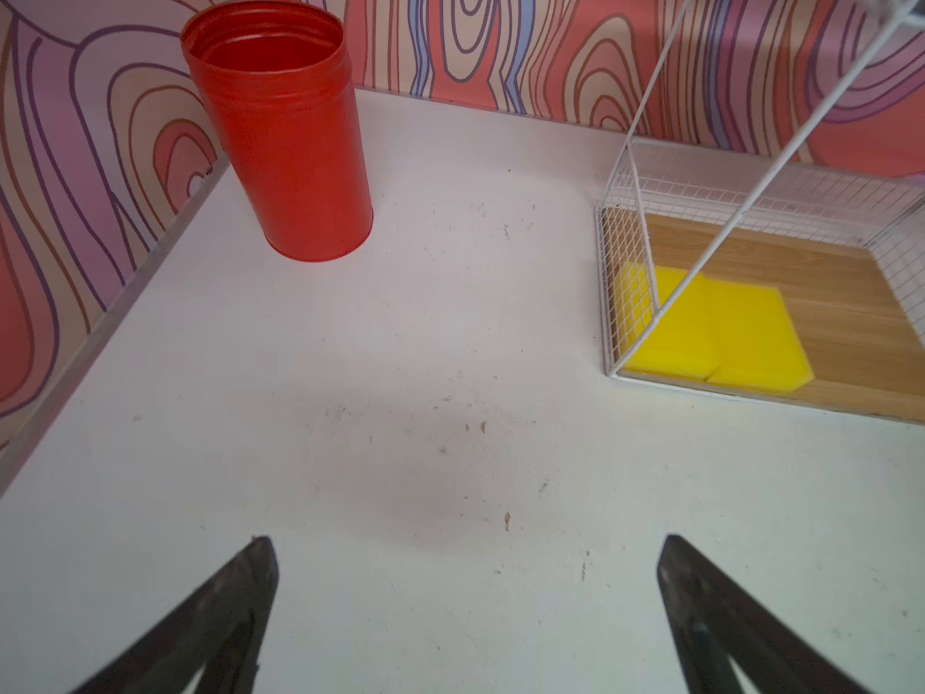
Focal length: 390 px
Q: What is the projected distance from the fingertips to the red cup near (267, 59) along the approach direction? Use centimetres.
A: 30.7
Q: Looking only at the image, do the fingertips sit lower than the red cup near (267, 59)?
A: yes
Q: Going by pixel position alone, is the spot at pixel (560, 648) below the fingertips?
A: yes
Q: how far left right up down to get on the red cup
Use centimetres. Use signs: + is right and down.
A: [-15.2, -13.7]
